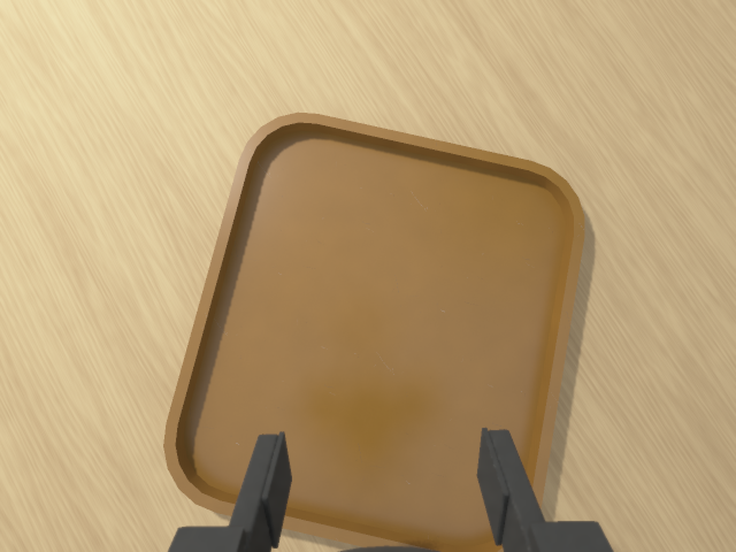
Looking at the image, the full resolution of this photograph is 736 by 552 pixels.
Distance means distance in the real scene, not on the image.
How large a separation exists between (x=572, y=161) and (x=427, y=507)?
0.715ft

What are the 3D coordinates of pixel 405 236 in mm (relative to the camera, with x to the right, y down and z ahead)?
(22, -23, 236)

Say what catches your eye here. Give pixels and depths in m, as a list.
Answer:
- tray [377, 330]: 0.229 m

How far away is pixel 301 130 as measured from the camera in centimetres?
24.2

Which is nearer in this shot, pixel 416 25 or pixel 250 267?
pixel 250 267

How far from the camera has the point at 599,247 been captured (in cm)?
24.0

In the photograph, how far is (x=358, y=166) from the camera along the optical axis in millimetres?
240

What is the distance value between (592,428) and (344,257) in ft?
0.560

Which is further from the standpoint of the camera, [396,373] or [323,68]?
[323,68]

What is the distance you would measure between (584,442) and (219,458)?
20.3 centimetres

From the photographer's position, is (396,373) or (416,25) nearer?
(396,373)

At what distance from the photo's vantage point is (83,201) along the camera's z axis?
23.8cm

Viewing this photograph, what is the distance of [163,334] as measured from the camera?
0.754ft

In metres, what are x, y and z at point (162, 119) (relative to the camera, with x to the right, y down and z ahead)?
(-0.125, -0.096, 0.245)

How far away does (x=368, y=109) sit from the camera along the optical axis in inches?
9.77

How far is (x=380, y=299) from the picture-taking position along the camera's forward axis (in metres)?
0.231

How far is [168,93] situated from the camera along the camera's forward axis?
24.7 centimetres

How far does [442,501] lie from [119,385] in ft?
0.624
